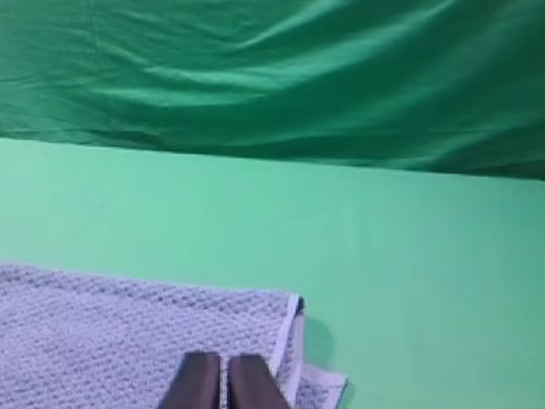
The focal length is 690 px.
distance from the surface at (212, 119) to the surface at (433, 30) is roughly 27 cm
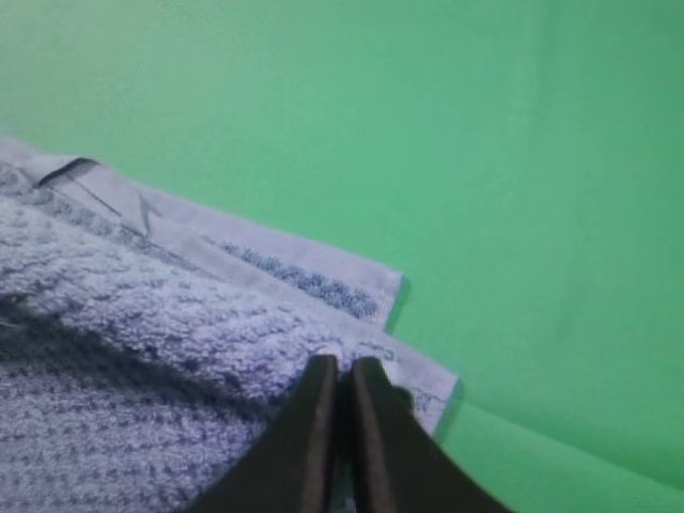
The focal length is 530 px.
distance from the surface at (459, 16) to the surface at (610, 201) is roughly 13 cm
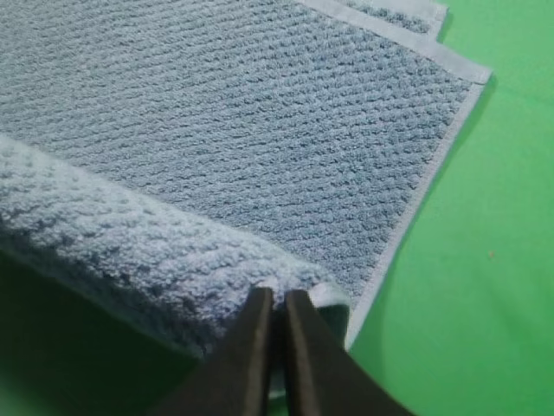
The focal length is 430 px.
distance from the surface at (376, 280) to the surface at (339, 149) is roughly 8 cm
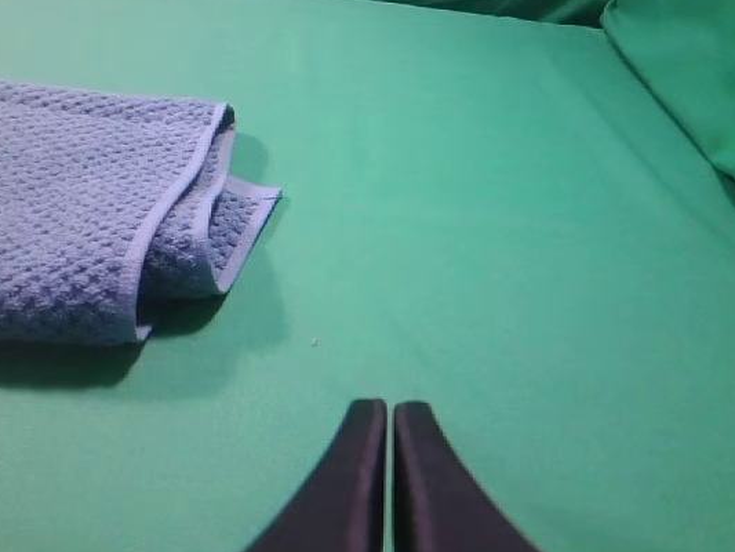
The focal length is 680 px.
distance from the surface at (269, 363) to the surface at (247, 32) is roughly 36 cm
